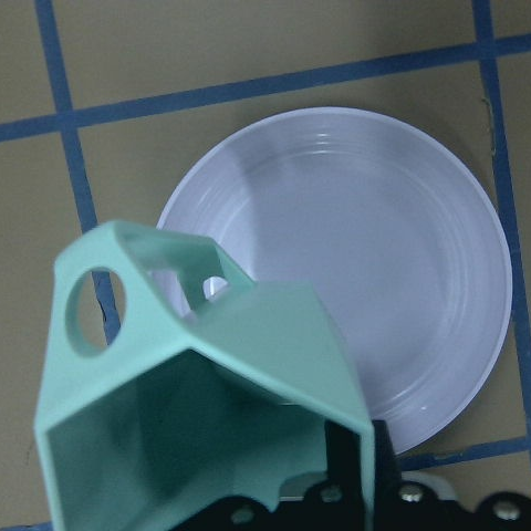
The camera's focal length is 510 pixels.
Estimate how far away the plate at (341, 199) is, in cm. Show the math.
Physical span ≈ 18.7 cm
Opposite edges: (242, 129), (491, 366)
Span in pixels = √((491 - 242)² + (366 - 129)²) = 344 px
Distance = focal length · physical span / span in pixels = 510 · 18.7 / 344 = 27.7 cm
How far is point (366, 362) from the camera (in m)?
0.306
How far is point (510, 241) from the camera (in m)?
0.303
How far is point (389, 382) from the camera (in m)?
0.306
